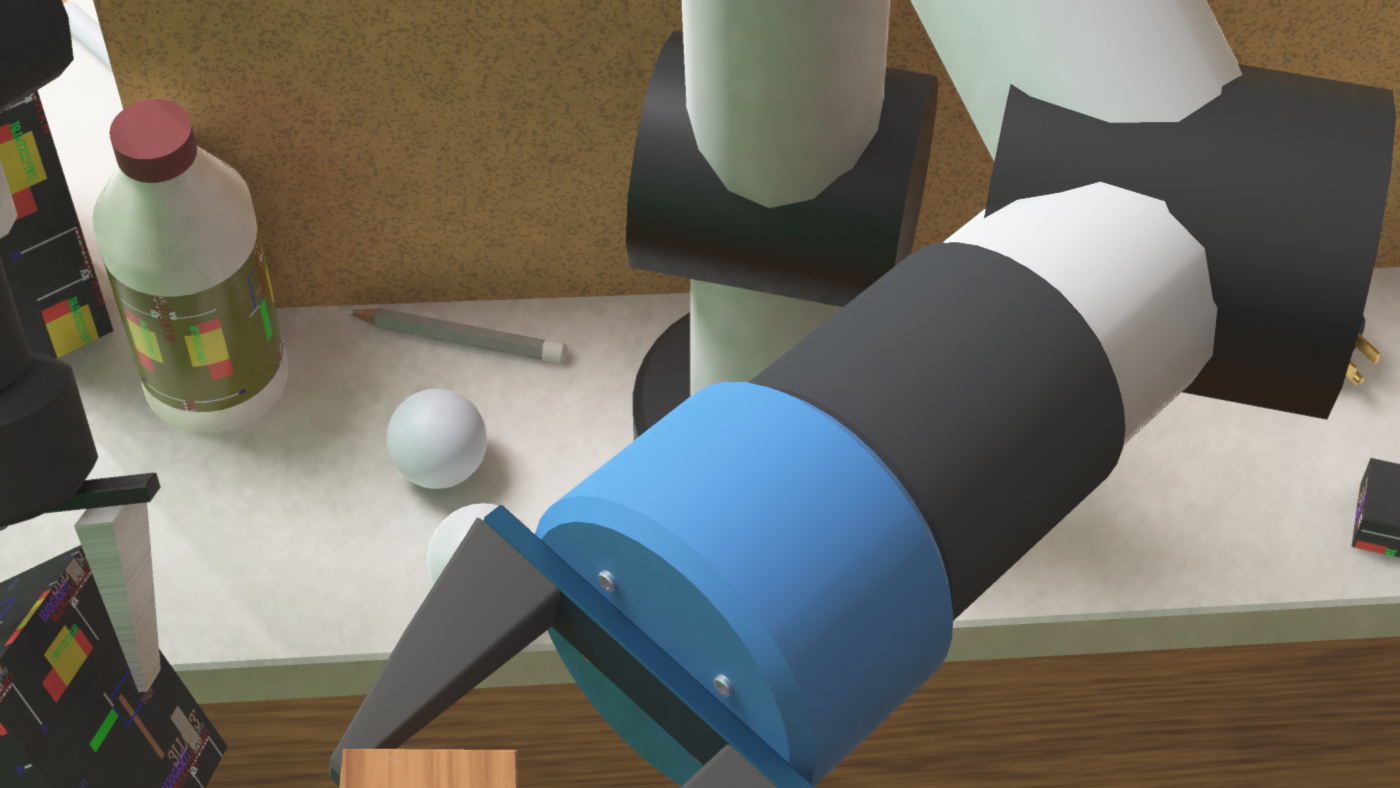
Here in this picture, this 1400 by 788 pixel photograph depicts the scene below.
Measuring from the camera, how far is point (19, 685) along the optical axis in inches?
29.46

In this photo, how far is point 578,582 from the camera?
0.521m

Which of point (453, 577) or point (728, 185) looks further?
point (728, 185)

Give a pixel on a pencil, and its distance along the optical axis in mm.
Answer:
(464, 334), 1009 mm

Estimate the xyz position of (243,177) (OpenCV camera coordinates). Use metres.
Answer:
(-0.182, -0.086, 0.961)

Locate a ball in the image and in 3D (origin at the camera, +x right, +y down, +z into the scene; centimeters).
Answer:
(436, 438), at (-10.3, 1.7, 94.3)

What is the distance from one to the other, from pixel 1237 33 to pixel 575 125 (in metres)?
0.257

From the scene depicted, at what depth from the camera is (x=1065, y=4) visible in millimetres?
584

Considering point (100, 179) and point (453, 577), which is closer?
point (453, 577)

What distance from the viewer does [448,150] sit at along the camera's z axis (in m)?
0.954

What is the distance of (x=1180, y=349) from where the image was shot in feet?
1.901

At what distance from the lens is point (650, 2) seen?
0.894 m

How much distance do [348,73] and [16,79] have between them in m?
0.227

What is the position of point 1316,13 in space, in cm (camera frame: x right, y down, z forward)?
(23.4, -14.4, 91.5)

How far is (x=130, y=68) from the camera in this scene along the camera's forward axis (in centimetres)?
90.9

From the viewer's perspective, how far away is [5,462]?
2.364 ft

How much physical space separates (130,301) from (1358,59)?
0.483 meters

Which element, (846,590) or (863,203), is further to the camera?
(863,203)
